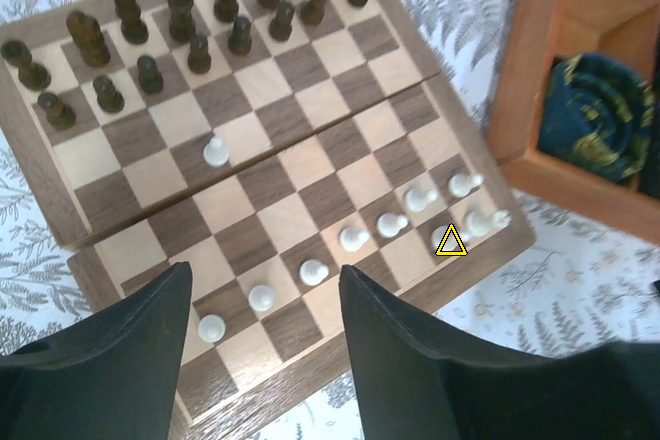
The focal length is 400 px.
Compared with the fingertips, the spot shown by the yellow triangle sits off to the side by 117 mm to the right.
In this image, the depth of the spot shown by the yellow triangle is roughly 253 mm.
